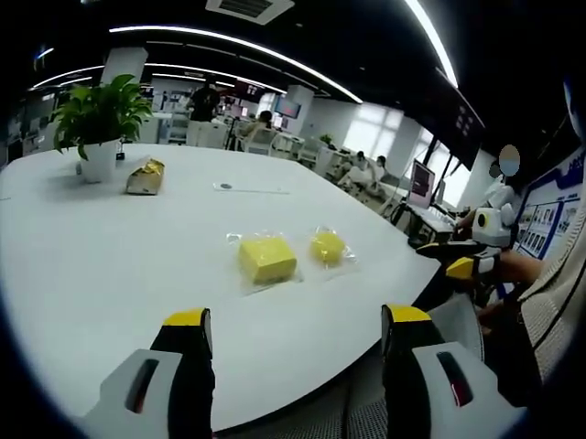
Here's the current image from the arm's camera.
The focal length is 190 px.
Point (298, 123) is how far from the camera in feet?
20.7
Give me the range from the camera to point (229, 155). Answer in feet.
3.3
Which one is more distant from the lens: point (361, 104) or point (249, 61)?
point (361, 104)
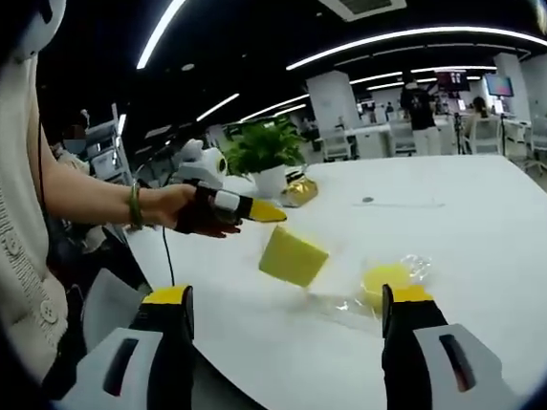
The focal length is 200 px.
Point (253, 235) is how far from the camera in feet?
2.0
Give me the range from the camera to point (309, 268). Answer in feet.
0.9
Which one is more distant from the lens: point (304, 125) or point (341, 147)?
point (304, 125)
